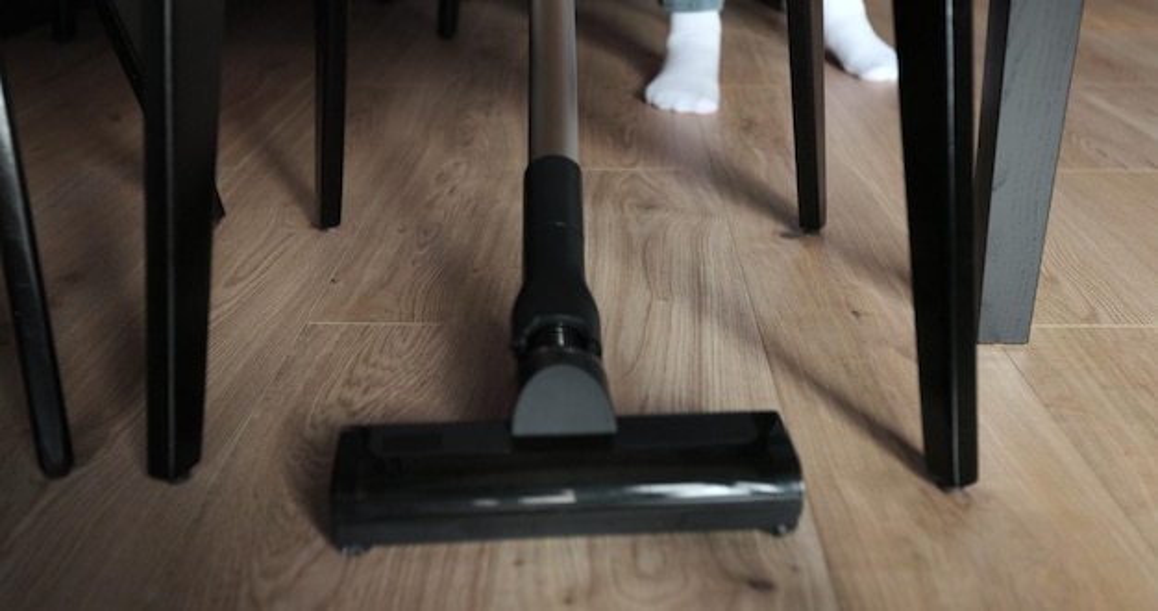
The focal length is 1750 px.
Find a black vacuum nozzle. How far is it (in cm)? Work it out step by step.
Location: (565, 482)
Edges: (332, 493), (798, 471)
Span in pixels = sqrt((798 - 332)^2 + (493 - 471)^2) = 467 px
Actual span ≈ 28.4 cm
Depth = focal length * actual span / span in pixels = 1750 * 28.4 / 467 = 106.4 cm
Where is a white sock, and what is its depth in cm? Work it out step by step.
Location: (690, 65)
Edges: (679, 112), (702, 12)
Span in pixels = sqrt((702 - 679)^2 + (112 - 12)^2) = 103 px
Actual span ≈ 11.4 cm
Depth = focal length * actual span / span in pixels = 1750 * 11.4 / 103 = 193.7 cm
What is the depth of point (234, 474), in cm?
114.4
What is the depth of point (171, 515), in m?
1.108
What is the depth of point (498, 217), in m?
1.523
